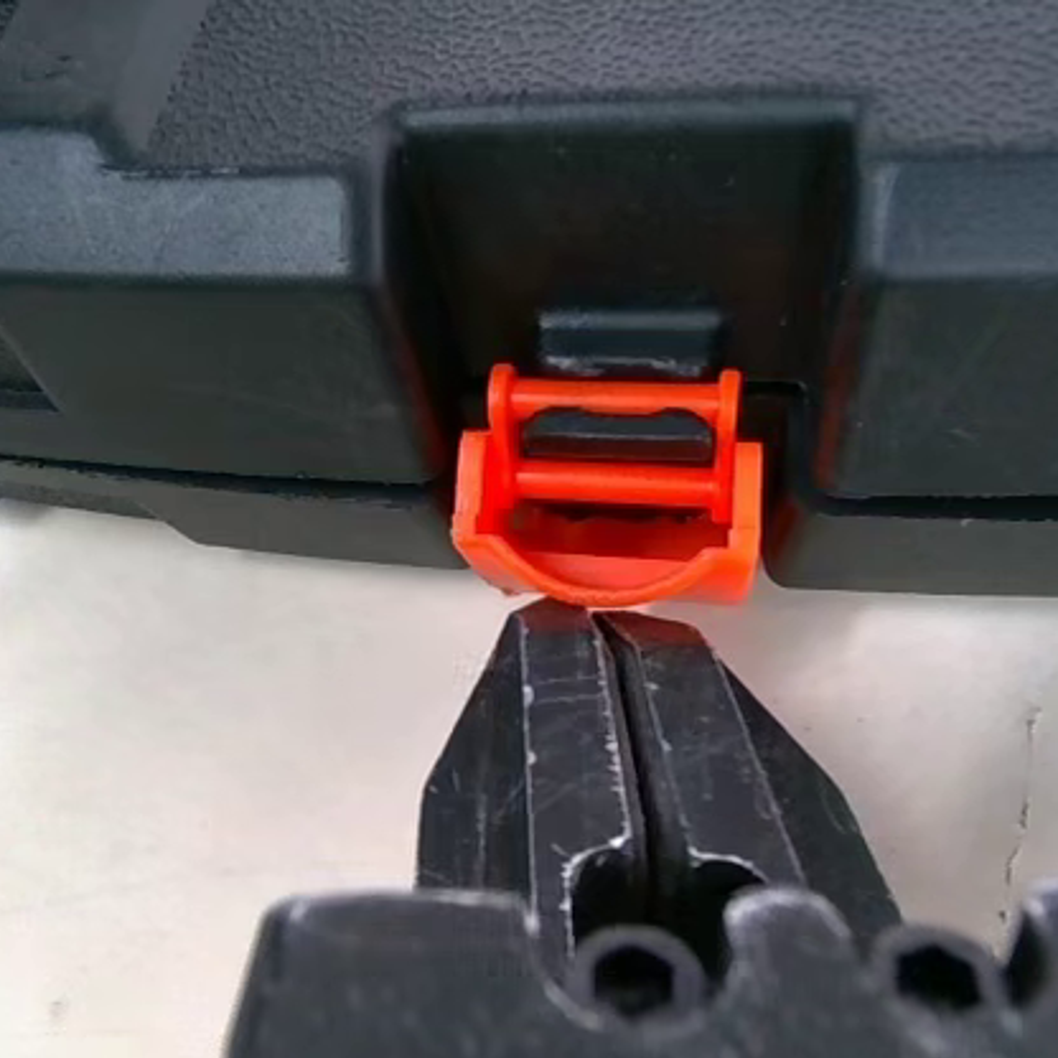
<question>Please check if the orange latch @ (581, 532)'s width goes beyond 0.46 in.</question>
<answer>yes</answer>
